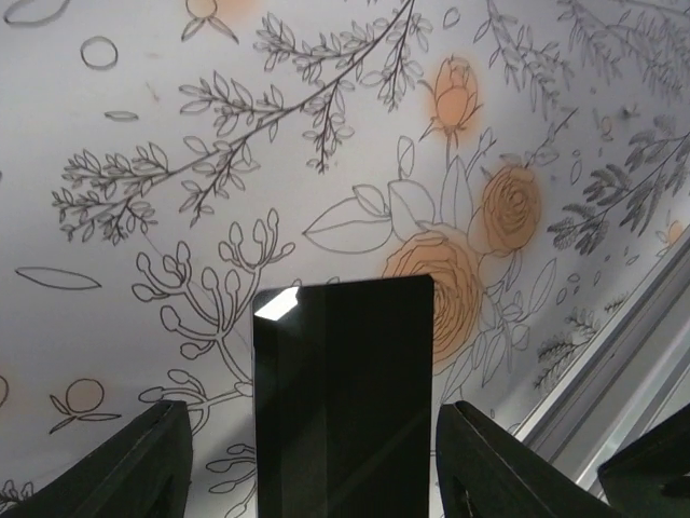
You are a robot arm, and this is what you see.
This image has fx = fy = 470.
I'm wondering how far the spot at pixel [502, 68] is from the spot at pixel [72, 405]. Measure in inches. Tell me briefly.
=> The spot at pixel [72, 405] and the spot at pixel [502, 68] are 5.5 in apart.
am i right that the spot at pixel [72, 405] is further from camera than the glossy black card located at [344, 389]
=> no
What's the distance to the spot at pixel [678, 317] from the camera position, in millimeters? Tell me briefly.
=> Looking through the camera, the spot at pixel [678, 317] is about 212 mm away.
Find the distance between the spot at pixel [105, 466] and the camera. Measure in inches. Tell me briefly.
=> The camera sees the spot at pixel [105, 466] at a depth of 2.5 in.
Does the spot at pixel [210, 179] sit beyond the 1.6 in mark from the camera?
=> yes
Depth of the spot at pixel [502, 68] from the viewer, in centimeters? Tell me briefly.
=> From the viewpoint of this photo, the spot at pixel [502, 68] is 14.0 cm away.
